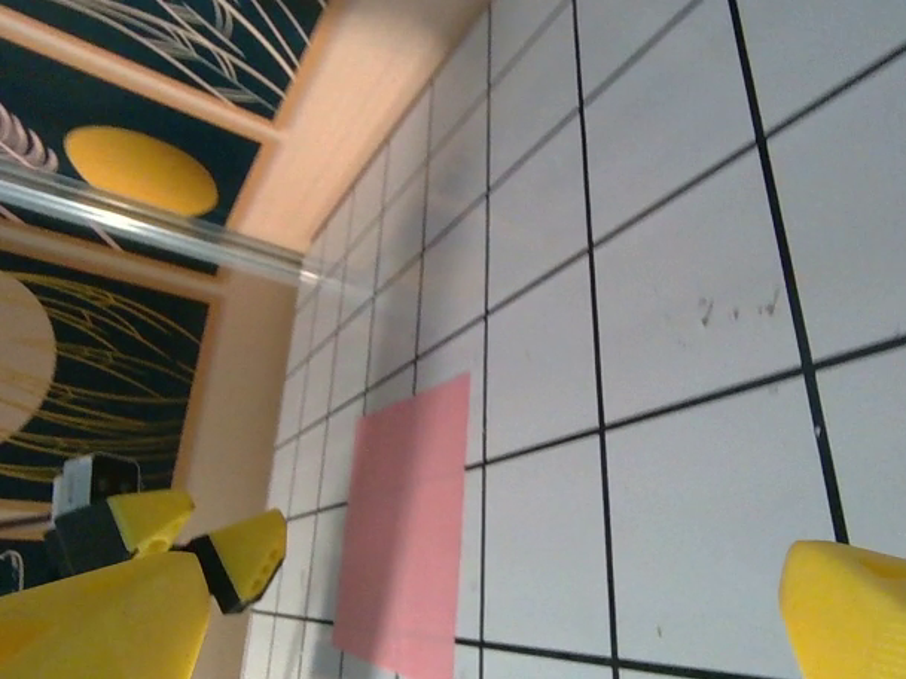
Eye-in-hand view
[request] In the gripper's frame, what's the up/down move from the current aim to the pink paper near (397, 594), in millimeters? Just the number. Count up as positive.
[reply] -258
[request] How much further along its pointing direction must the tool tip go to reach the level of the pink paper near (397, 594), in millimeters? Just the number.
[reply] 229
